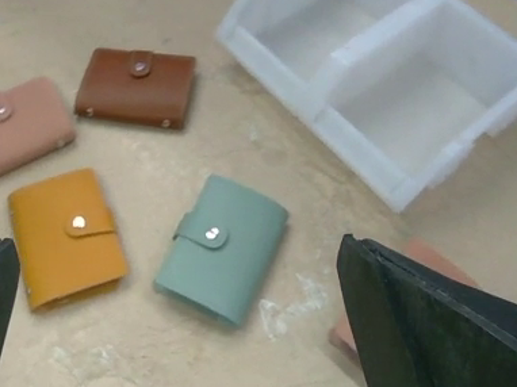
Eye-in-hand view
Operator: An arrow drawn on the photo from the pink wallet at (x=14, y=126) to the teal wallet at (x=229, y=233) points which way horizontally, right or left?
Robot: right
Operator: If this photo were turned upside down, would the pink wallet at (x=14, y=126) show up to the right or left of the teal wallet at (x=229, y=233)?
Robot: right
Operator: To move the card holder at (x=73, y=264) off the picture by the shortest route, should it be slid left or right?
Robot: left
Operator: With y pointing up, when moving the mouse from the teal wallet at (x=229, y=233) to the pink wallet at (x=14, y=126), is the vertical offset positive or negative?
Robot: positive
